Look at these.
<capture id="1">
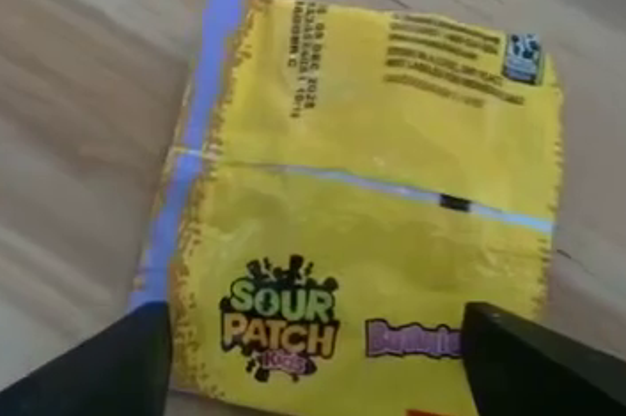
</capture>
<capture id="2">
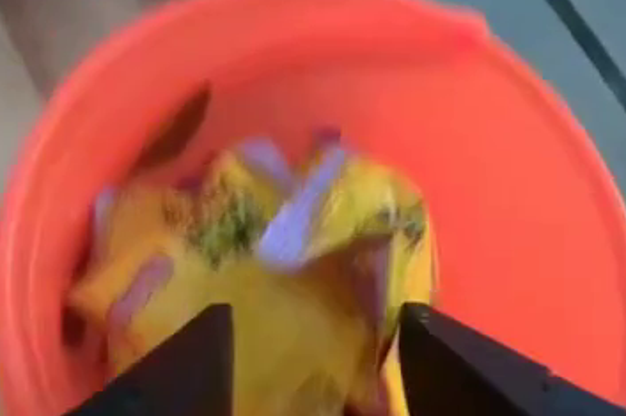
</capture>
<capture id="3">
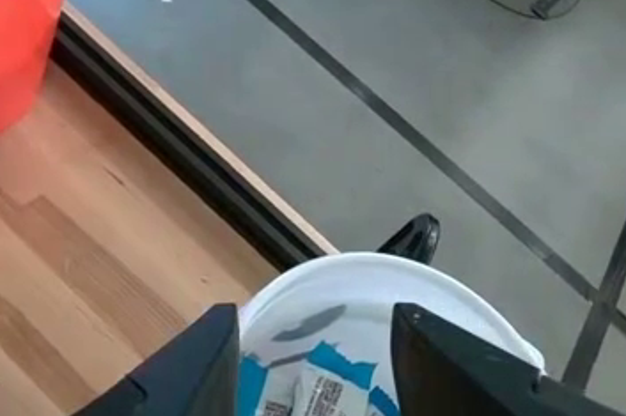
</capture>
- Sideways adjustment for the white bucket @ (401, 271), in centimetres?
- right by 4 cm
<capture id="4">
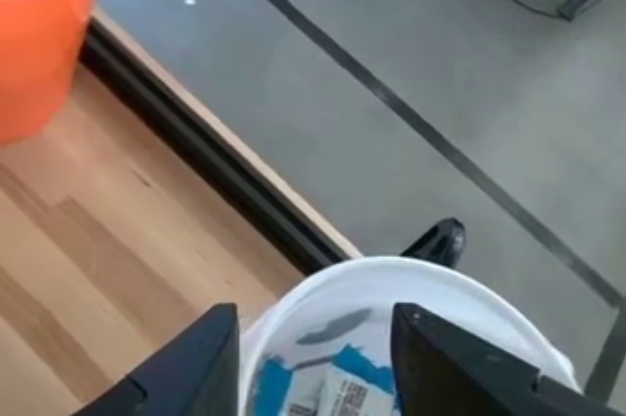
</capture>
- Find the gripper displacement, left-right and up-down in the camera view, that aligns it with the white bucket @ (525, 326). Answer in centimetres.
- right by 9 cm, down by 6 cm
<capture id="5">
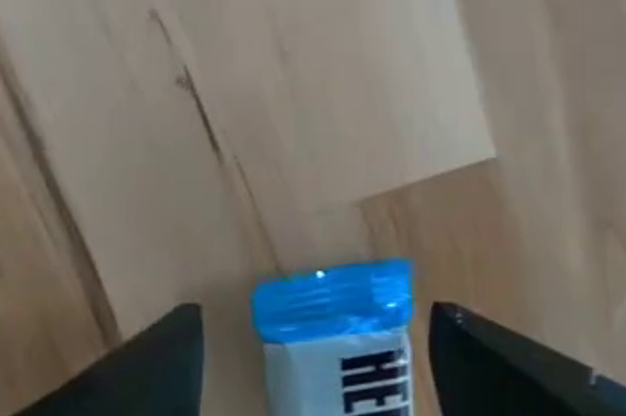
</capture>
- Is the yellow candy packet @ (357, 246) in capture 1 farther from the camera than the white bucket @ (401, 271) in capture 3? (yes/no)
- no
